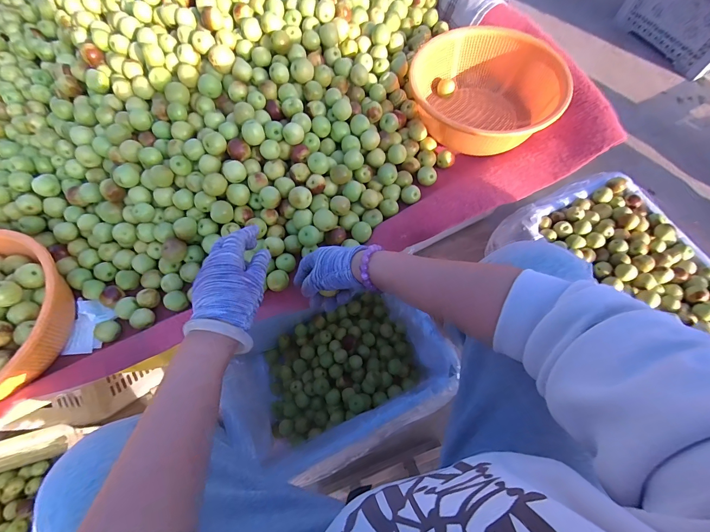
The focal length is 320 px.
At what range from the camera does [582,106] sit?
57.0 centimetres

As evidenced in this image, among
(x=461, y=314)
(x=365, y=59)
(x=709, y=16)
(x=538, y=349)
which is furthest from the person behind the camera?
(x=709, y=16)

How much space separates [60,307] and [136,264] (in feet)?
0.37

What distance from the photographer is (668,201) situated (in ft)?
3.40

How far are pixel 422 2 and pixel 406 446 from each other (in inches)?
38.89

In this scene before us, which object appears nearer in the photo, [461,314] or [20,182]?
[461,314]

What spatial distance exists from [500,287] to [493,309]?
0.92 inches

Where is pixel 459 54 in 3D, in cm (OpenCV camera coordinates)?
(20.4, -41.2, 62.7)

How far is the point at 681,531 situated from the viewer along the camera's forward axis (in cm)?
14.6

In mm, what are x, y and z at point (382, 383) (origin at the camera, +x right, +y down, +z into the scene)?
(60, 254, 692)

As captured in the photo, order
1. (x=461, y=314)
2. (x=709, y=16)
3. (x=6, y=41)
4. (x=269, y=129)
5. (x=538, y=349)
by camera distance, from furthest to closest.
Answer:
(x=709, y=16), (x=6, y=41), (x=269, y=129), (x=461, y=314), (x=538, y=349)

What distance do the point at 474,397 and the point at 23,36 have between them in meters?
1.07

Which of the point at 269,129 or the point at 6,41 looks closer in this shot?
the point at 269,129

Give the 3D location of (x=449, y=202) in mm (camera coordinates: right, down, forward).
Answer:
(158, -106, 540)

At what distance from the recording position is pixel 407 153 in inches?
23.11

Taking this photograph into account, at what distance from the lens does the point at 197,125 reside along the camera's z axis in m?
0.54

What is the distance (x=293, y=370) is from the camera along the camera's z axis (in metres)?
0.73

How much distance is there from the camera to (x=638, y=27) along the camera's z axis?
1119 mm

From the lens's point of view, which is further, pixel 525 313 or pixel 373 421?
pixel 373 421

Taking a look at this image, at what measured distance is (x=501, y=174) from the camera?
1.826 ft

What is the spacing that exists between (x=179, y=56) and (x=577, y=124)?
2.245 ft

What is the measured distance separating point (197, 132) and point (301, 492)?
0.57 meters

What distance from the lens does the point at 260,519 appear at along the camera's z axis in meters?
0.35
